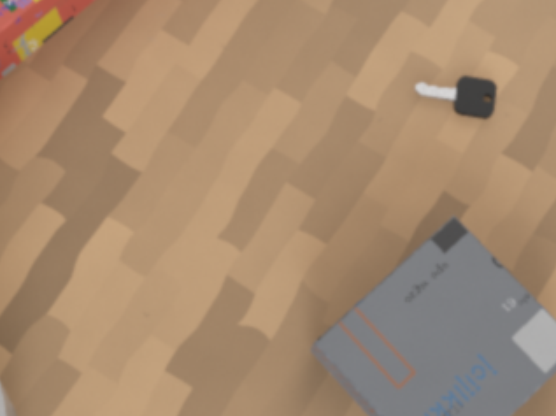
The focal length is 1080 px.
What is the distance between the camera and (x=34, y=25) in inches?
18.95

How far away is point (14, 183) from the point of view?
0.487 m

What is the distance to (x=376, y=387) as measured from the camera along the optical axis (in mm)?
438

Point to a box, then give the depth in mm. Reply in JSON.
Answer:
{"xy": [444, 350], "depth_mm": 442}

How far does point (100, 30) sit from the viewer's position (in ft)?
1.658

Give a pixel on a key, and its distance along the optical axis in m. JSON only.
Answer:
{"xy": [465, 95], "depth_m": 0.498}

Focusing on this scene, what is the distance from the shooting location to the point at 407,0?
1.681 feet

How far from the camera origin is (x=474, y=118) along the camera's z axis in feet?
1.638

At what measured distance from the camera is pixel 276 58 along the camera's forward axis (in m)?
0.504

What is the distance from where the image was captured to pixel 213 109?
0.497m
